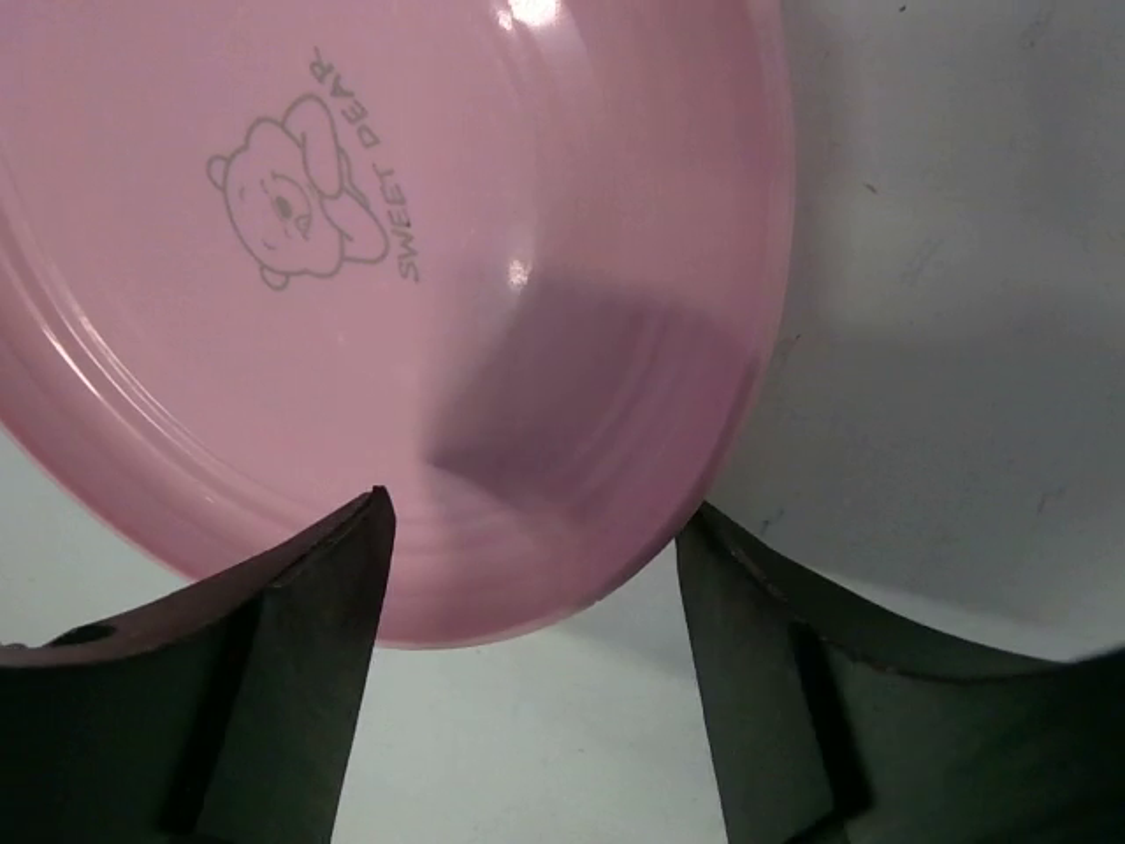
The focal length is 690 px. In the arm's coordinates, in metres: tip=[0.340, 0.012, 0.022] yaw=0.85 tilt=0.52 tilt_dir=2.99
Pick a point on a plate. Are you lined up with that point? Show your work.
Plate: at (450, 254)
Spot straight below the gripper: (543, 492)
Error right in the picture ≈ -0.021 m
Error up in the picture ≈ 0.051 m
Picture right, in the arm's axes = (cos(yaw), sin(yaw)) = (cos(0.85), sin(0.85)) = (0.660, 0.751)
Picture up, in the arm's axes = (-sin(yaw), cos(yaw)) = (-0.751, 0.660)
Move = error right · picture right + error up · picture up = -0.021 · (0.660, 0.751) + 0.051 · (-0.751, 0.660) = (-0.052, 0.018) m
Goal = tip + move = (0.340, 0.012) + (-0.052, 0.018) = (0.288, 0.030) m
Distance to move = √((-0.052)² + 0.018²) = 0.055 m
Lined up (within 0.02 m)? 0.055 ≥ 0.02, so no
